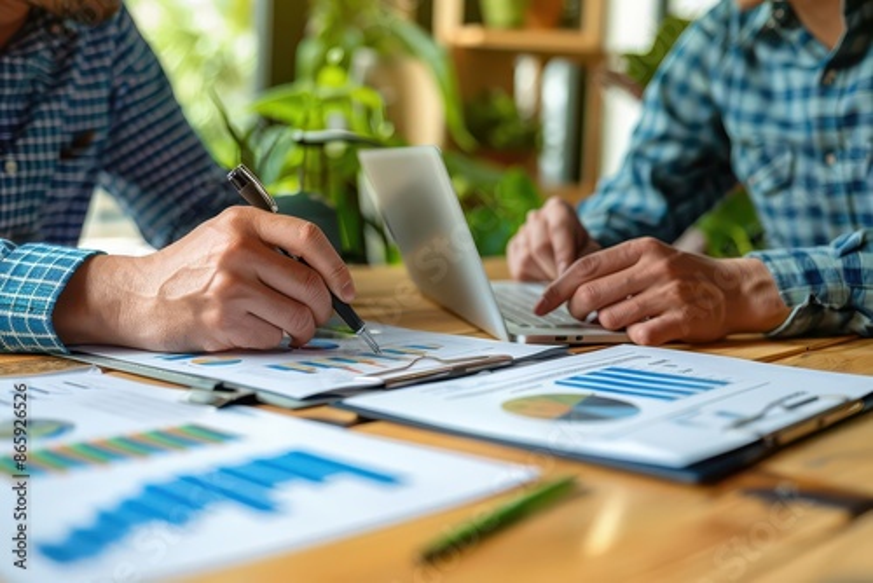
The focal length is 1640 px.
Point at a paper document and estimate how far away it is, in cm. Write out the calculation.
Position in the image: (336, 362)
Edges: (81, 351), (563, 351)
Size in pixels = 563 − 81 = 482 px
Real size ≈ 29.2 cm
Depth = focal length × real size / size in pixels = 1640 × 29.2 / 482 = 99.4 cm
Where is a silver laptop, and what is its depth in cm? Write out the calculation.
Position in the image: (456, 252)
Edges: (358, 154), (613, 342)
Size in pixels = √((613 − 358)² + (342 − 154)²) = 317 px
Real size ≈ 23.2 cm
Depth = focal length × real size / size in pixels = 1640 × 23.2 / 317 = 120.0 cm
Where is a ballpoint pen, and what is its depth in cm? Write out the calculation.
Position in the image: (269, 205)
Edges: (234, 168), (378, 353)
Size in pixels = √((378 − 234)² + (353 − 168)²) = 234 px
Real size ≈ 15.4 cm
Depth = focal length × real size / size in pixels = 1640 × 15.4 / 234 = 107.9 cm
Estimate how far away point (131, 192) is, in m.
1.59
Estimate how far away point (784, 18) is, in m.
1.55
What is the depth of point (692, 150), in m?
1.67
